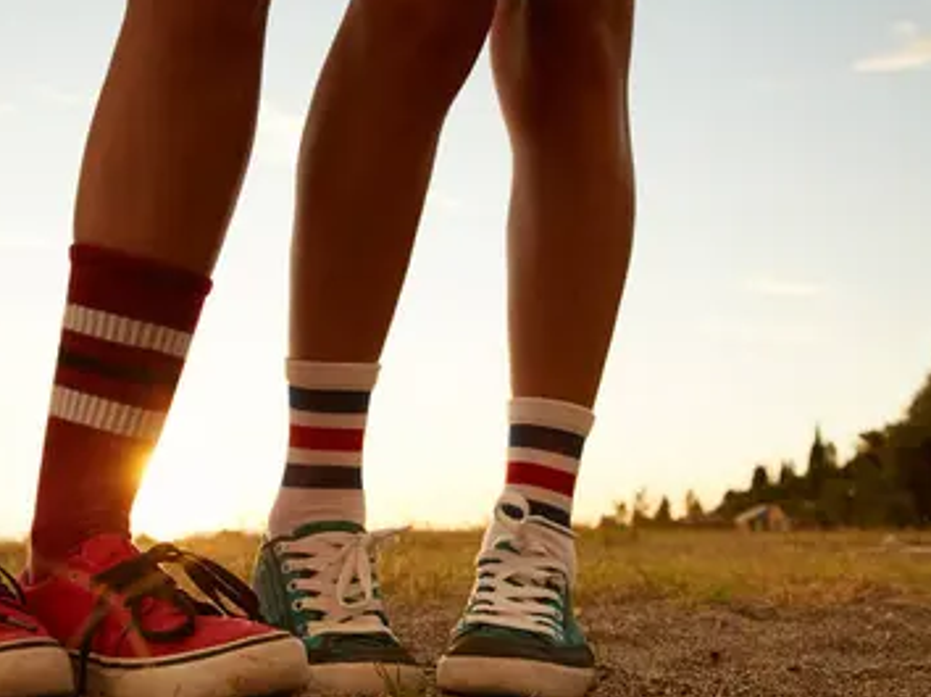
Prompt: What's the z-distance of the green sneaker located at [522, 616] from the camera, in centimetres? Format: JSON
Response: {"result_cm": 134.5}

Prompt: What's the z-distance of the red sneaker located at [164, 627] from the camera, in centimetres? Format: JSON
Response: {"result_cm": 120.0}

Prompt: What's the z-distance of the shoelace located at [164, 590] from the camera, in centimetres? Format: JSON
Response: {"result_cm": 122.2}

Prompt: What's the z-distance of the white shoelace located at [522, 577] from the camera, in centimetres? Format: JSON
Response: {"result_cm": 137.4}

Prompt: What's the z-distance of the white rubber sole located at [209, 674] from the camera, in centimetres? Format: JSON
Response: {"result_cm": 116.5}

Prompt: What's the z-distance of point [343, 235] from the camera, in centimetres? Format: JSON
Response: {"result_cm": 129.9}

